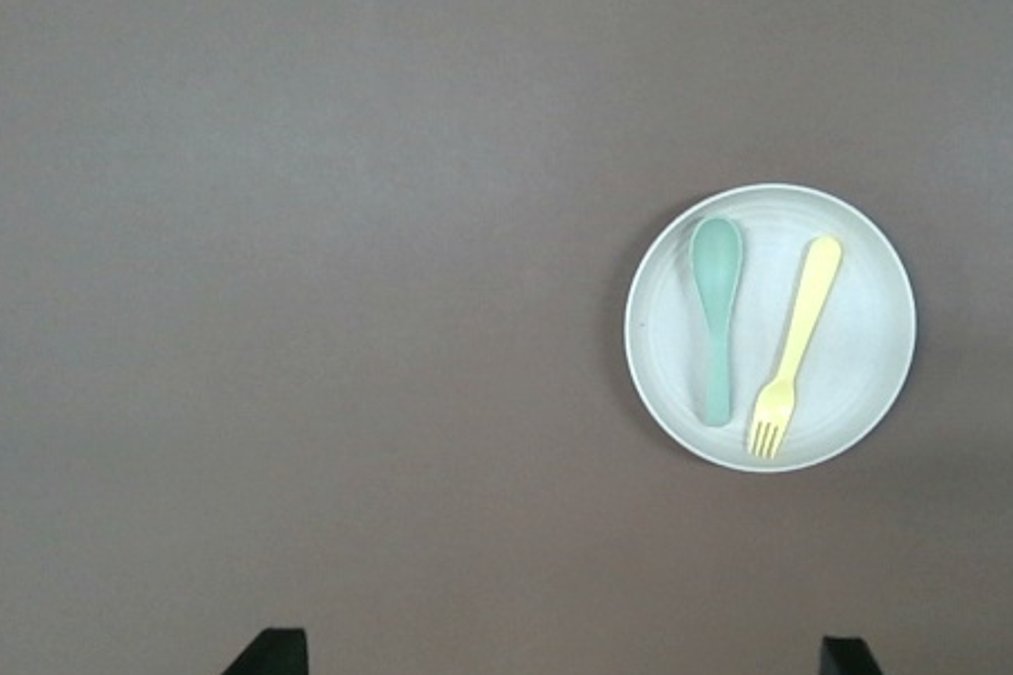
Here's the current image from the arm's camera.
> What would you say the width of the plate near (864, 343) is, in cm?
~20.1 cm
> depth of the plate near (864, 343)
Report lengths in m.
~0.613 m
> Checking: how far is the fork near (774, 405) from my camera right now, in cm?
~61.7 cm
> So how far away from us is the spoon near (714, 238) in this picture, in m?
~0.593 m
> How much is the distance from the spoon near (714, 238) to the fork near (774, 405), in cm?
~12.7 cm
